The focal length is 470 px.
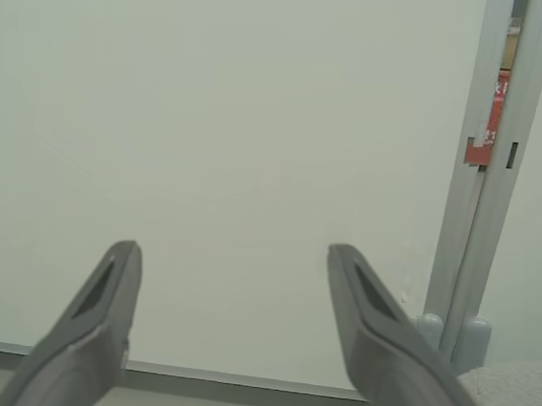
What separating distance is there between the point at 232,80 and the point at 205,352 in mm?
442

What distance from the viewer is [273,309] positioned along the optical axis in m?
0.741

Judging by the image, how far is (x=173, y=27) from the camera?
620 mm

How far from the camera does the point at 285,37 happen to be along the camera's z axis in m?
0.619

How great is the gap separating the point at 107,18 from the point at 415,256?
1.786 ft

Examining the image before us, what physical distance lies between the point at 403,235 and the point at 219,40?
0.372m

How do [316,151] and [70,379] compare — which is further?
[316,151]

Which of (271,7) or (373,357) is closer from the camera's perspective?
(373,357)

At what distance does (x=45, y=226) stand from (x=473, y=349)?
687 millimetres

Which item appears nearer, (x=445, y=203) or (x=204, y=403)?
(x=445, y=203)

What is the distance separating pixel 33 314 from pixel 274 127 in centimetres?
53.1

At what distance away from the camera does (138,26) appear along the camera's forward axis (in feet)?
2.043

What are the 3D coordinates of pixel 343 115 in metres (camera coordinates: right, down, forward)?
(0.096, -0.117, 0.645)

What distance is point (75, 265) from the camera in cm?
74.1

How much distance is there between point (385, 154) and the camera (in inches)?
25.90

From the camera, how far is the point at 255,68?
632 millimetres

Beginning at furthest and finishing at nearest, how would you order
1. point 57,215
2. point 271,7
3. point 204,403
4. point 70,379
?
point 204,403 → point 57,215 → point 271,7 → point 70,379

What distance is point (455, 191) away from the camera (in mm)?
670

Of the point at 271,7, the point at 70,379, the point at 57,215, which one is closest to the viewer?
the point at 70,379

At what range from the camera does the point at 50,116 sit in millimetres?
667

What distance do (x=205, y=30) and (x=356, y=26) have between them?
193mm

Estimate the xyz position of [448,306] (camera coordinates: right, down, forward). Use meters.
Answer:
(0.262, 0.154, 0.722)

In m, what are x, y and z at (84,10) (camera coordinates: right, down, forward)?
(-0.252, -0.262, 0.619)
